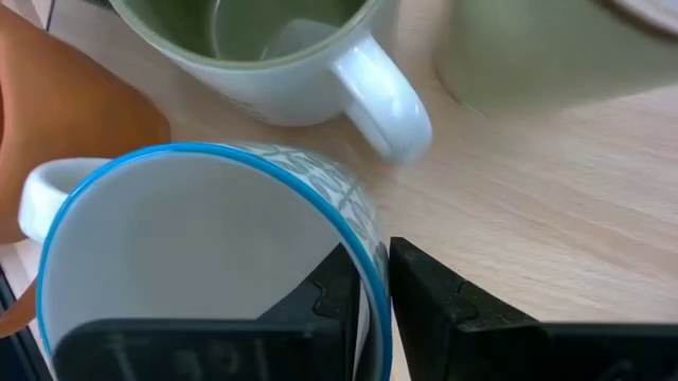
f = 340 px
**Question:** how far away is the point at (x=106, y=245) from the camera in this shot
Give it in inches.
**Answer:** Approximately 3.9 inches.

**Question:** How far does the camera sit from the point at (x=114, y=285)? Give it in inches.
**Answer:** Approximately 4.1 inches.

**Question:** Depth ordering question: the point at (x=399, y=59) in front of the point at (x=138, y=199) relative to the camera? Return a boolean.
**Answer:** False

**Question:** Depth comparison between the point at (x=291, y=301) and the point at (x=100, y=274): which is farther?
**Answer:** The point at (x=100, y=274).

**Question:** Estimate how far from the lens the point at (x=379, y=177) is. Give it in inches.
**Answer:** Approximately 7.3 inches.

